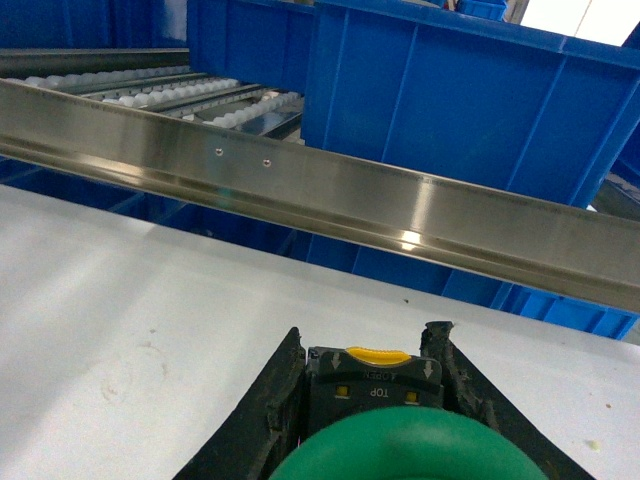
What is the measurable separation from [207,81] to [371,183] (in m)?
0.604

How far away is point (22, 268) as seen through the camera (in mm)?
477

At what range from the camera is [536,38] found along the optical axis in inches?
13.77

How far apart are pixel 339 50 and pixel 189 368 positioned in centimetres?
34.5

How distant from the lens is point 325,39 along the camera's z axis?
0.392 metres

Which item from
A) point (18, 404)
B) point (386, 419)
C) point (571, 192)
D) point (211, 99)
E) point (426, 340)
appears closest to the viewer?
point (386, 419)

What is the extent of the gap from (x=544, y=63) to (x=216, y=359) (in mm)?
420

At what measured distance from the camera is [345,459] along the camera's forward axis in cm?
6.2

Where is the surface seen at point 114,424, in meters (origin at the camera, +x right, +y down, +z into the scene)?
(-0.183, 0.152, 0.348)

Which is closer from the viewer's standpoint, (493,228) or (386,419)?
(386,419)

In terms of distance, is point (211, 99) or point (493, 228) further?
point (211, 99)

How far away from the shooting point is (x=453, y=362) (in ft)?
0.265

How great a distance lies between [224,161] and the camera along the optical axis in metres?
0.450

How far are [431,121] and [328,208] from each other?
14.1cm

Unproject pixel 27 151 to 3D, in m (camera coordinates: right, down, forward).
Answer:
(-0.377, -0.123, 0.510)

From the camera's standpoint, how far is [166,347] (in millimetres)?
416

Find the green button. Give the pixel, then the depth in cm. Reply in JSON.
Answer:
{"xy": [406, 451], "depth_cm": 6.2}

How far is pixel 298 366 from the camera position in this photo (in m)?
0.081
